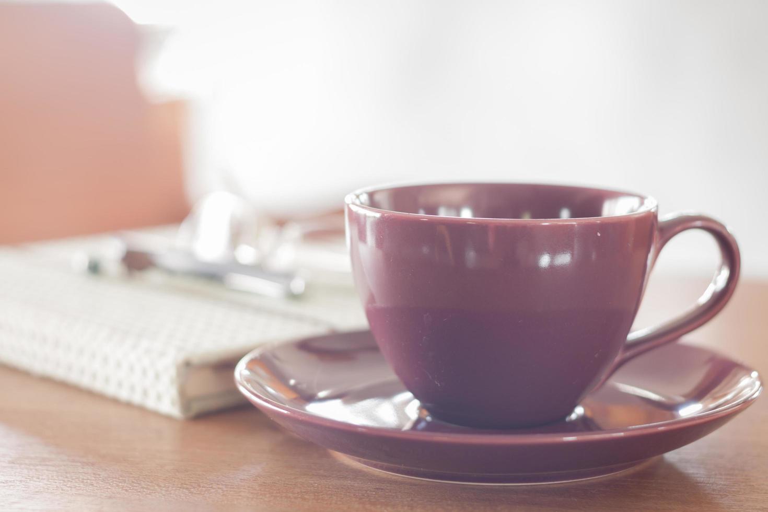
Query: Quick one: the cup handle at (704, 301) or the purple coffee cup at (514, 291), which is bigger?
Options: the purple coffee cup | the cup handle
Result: the purple coffee cup
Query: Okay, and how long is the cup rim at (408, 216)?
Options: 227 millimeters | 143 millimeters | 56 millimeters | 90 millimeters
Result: 90 millimeters
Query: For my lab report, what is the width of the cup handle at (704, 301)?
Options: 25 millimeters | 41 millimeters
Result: 25 millimeters
